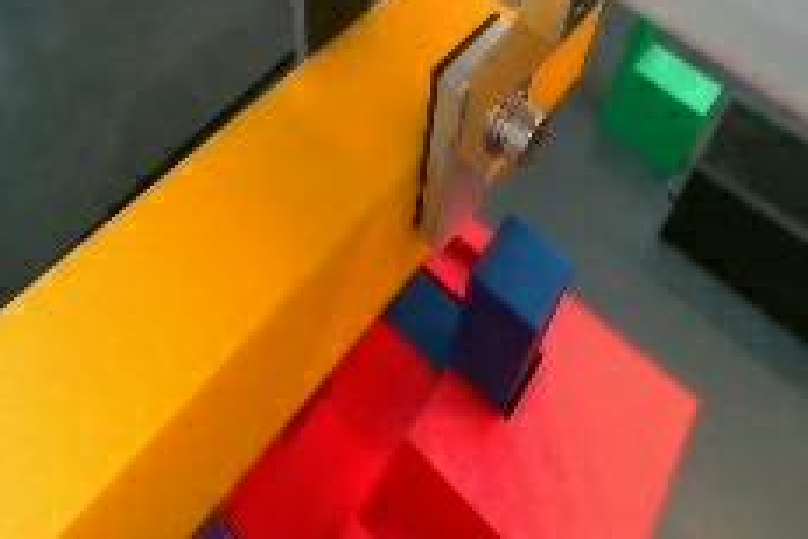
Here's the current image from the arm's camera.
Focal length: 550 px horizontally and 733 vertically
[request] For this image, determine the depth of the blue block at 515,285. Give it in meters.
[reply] 0.204 meters
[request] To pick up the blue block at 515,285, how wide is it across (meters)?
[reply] 0.031 meters
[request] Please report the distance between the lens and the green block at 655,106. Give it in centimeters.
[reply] 36.8 centimeters
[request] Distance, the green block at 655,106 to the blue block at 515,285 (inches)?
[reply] 9.3 inches
